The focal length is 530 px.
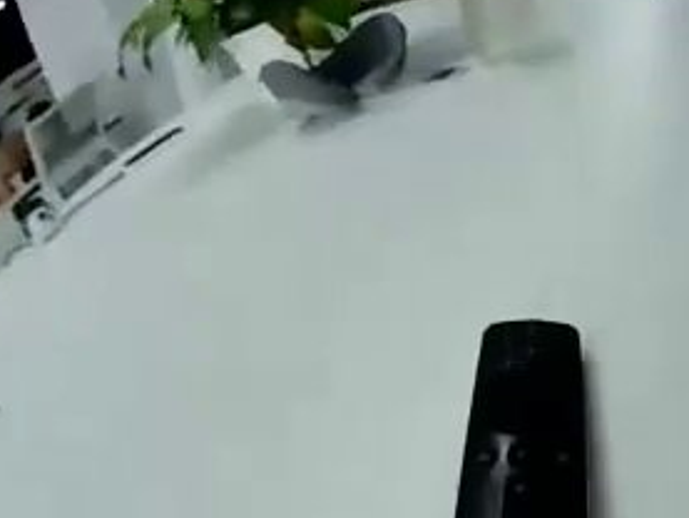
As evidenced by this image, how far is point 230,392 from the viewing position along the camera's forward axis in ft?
0.833

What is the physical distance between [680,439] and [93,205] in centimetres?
84.2

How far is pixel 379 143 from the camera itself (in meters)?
0.447

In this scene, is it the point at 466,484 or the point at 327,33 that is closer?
the point at 466,484

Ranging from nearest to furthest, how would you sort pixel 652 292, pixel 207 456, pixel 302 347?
pixel 652 292, pixel 207 456, pixel 302 347

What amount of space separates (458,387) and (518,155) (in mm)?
204

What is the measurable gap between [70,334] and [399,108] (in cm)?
36.3

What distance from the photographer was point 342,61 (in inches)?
24.44

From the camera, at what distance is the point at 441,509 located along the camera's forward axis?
0.157 metres

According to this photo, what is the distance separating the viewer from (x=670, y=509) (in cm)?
12.1

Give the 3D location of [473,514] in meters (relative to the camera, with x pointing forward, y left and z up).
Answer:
(0.116, -0.030, -0.063)

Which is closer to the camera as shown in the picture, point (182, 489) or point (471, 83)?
point (182, 489)

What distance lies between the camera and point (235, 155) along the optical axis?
1.970 feet

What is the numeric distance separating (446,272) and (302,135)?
0.340m

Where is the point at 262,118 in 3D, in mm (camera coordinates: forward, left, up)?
(701, 120, 193)

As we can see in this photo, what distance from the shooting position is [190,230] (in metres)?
0.460

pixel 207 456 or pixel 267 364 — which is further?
pixel 267 364

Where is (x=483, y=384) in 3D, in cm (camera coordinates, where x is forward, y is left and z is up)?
(15.3, -4.2, -3.8)

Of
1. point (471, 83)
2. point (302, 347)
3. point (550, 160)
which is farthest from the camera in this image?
point (471, 83)

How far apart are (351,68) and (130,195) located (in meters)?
0.331

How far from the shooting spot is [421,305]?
0.247 m

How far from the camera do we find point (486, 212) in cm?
29.4

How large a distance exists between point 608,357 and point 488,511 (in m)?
0.096
